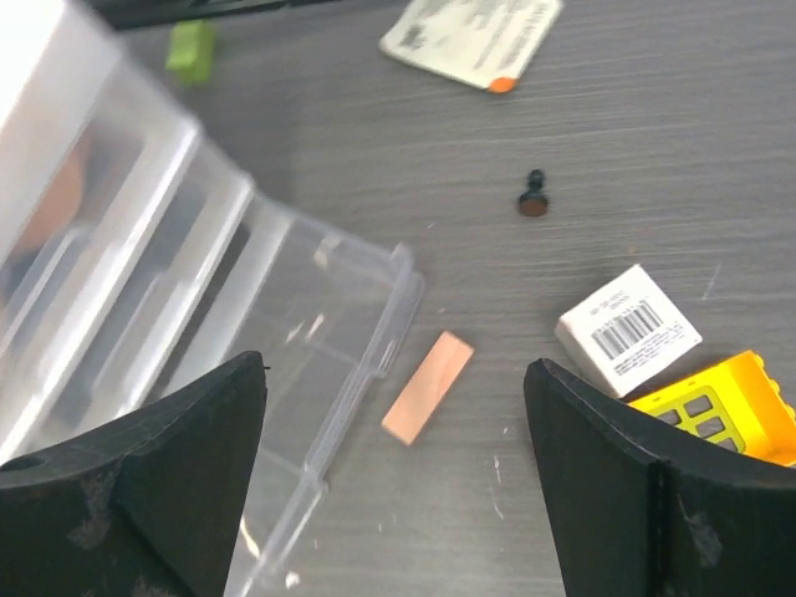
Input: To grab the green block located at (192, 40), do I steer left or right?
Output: left
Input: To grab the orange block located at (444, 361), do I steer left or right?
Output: right
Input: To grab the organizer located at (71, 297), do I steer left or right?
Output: left
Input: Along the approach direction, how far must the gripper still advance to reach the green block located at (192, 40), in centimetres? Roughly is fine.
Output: 37 centimetres
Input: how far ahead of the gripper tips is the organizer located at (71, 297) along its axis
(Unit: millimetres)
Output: 85 millimetres
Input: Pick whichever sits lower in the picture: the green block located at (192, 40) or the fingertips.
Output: the fingertips
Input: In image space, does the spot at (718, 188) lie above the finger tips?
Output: yes
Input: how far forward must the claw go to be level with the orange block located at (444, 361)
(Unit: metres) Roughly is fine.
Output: 0.12 metres
